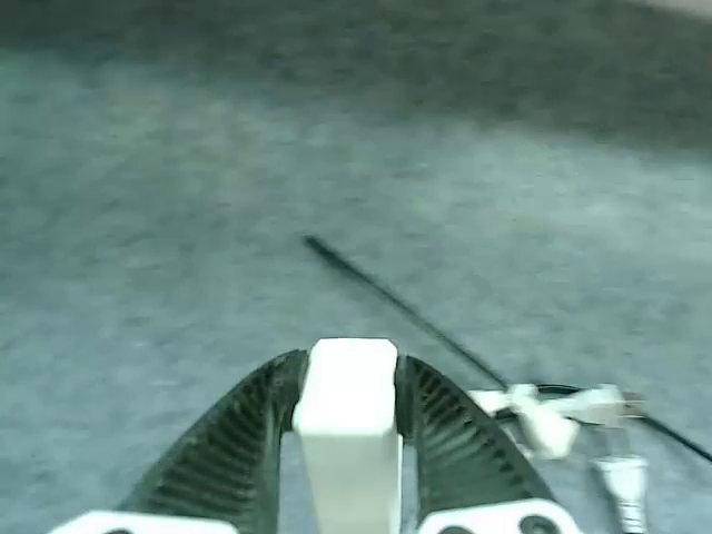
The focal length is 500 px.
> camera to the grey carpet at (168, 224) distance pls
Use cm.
25.6cm
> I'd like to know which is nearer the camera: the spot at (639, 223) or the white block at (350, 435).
The white block at (350, 435)
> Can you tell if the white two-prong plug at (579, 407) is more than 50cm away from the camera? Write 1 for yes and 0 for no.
0
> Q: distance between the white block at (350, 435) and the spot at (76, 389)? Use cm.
19.0cm
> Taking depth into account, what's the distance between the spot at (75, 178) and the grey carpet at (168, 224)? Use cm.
5.0cm
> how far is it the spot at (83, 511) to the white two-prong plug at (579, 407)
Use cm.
25.9cm
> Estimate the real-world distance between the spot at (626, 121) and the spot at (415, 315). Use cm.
17.7cm
